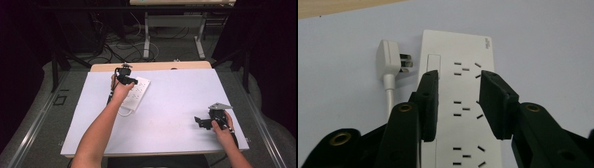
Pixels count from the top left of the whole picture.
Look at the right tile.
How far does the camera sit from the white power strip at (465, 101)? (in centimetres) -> 16.5cm
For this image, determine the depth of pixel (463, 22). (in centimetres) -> 23.0cm
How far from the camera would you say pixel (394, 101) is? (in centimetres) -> 17.9cm
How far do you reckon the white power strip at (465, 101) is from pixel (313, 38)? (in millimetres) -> 196mm
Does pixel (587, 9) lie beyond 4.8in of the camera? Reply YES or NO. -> YES
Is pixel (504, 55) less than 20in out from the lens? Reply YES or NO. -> YES
